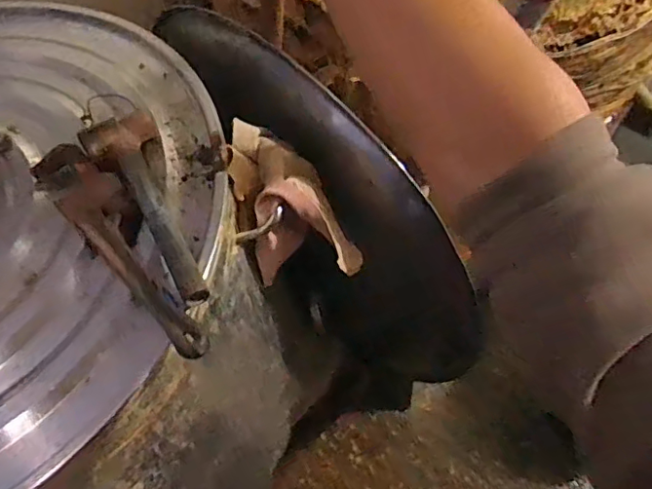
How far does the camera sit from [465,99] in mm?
266

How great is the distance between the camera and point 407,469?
159.5 cm

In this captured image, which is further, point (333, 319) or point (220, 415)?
point (333, 319)

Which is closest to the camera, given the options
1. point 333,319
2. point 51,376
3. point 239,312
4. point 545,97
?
point 545,97

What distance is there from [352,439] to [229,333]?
3.646 ft

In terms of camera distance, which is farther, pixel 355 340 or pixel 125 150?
pixel 355 340

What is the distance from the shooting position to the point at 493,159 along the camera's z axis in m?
0.264

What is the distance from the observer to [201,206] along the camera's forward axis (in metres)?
0.602

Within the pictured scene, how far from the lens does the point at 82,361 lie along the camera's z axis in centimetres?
52.2

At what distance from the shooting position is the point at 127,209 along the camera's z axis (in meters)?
0.567

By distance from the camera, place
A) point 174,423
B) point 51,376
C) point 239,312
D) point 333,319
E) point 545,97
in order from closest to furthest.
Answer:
1. point 545,97
2. point 51,376
3. point 174,423
4. point 239,312
5. point 333,319

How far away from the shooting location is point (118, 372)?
50.7 cm

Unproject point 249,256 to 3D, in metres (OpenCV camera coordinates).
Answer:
(-0.096, 0.015, 0.701)

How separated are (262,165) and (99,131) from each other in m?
0.180

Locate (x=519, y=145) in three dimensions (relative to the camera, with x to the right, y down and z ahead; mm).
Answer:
(91, -47, 257)

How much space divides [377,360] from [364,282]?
0.551ft

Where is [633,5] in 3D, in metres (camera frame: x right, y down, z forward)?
(0.398, -0.309, 0.699)

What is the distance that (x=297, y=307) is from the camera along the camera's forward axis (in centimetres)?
99.9

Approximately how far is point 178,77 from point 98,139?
0.475ft

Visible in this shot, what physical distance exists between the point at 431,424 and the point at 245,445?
3.232ft

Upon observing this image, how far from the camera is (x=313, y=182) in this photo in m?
0.708

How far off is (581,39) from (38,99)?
2.234 ft
